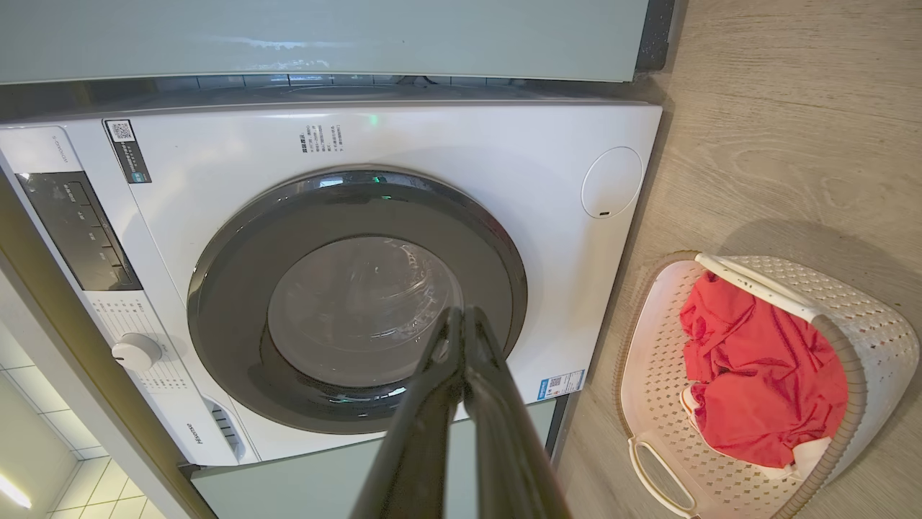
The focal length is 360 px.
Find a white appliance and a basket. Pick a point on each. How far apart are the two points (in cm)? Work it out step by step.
White appliance: pixel (270, 224), depth ≈ 41.9 cm
Basket: pixel (728, 489), depth ≈ 41.2 cm
Gap in the image plane ≈ 63.3 cm
Depth gap = 41.9 - 41.2 = 0.7 cm
Distance = √(gap in the image plane² + depth gap²) = √(63.3² + 0.7²) = 63.3 cm
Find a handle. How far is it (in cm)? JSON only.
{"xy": [735, 272], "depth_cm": 33.1}
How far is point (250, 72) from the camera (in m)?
0.390
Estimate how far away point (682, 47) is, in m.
0.514
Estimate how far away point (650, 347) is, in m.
0.485
